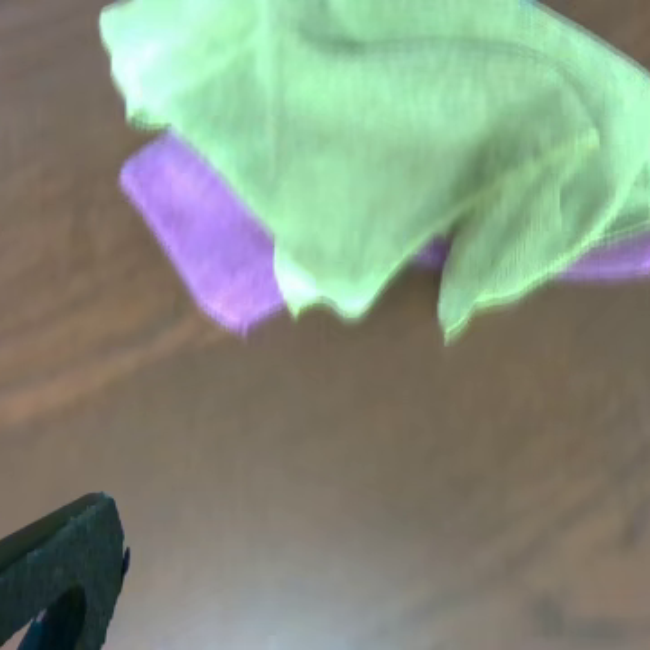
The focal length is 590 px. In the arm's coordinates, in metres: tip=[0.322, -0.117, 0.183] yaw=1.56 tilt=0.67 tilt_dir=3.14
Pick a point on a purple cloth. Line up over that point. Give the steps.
Purple cloth: pixel (215, 242)
Where the gripper would land: (401, 492)
Offset right in the image ~ -0.091 m
Offset up in the image ~ 0.116 m
Image right, in the arm's axes = (cos(yaw), sin(yaw)) = (cos(1.56), sin(1.56)) = (0.011, 1.000)
Image up, in the arm's axes = (-sin(yaw), cos(yaw)) = (-1.000, 0.011)
Move = offset right * image right + offset up * image up = -0.091 * (0.011, 1.000) + 0.116 * (-1.000, 0.011) = (-0.117, -0.090) m
Goal = tip + move = (0.322, -0.117) + (-0.117, -0.090) = (0.205, -0.207) m
Length of the move = sqrt((-0.117)**2 + (-0.090)**2) = 0.148 m
Lined up already (within 0.02 m)? 0.148 >= 0.02, so no
